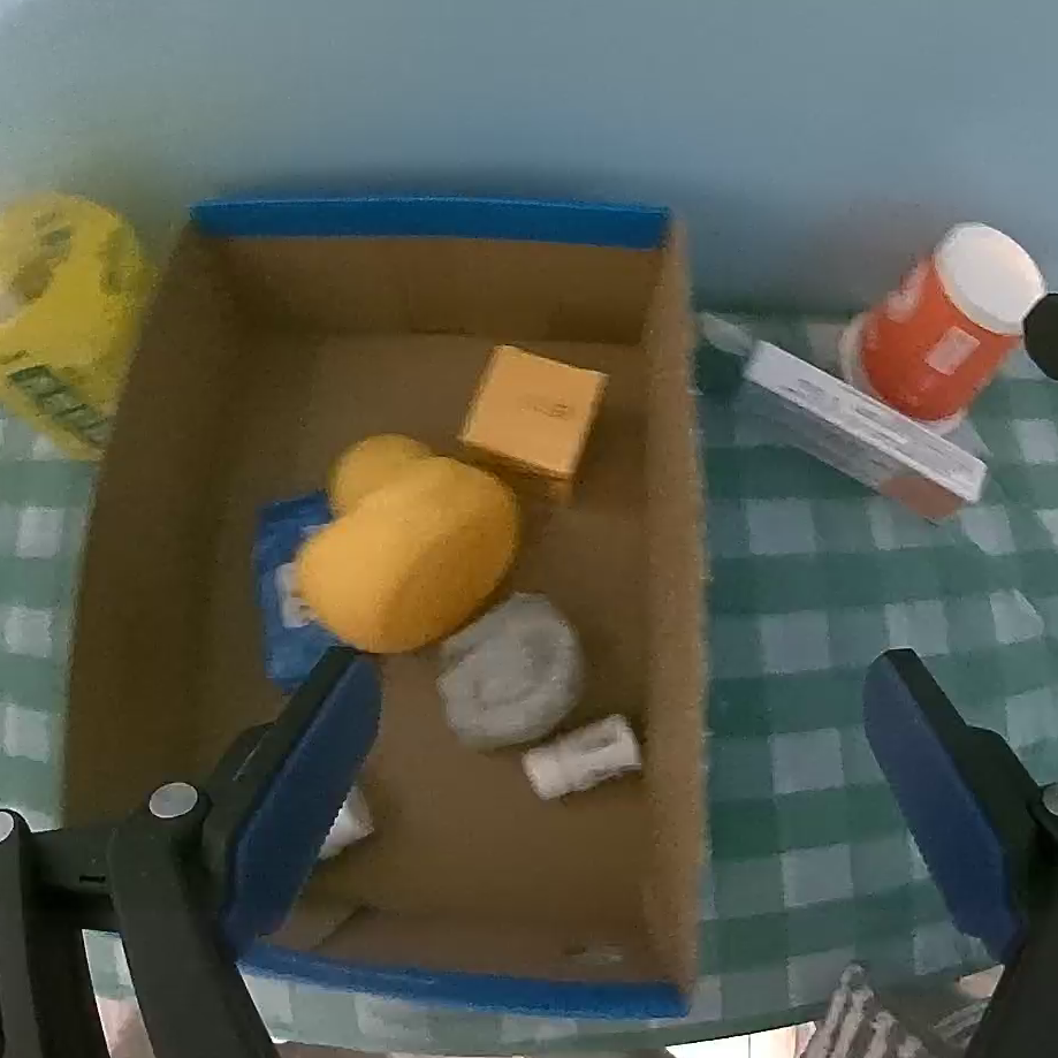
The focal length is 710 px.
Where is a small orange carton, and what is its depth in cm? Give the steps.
Position in the image: (534, 412)
Edge pixels: (511, 470), (552, 359)
Apparent span = sqrt((552 - 511)**2 + (470 - 359)**2) = 118 px
Physical span ~ 5.3 cm
Depth = focal length * physical span / apparent span = 710 * 5.3 / 118 = 31.9 cm
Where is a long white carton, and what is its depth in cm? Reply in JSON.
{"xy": [860, 424], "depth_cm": 32.5}
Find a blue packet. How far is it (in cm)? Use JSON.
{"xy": [284, 596], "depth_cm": 28.6}
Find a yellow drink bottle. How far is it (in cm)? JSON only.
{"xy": [43, 314], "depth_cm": 22.1}
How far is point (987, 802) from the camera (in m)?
0.069
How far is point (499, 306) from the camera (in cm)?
33.7
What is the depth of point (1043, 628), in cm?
33.9
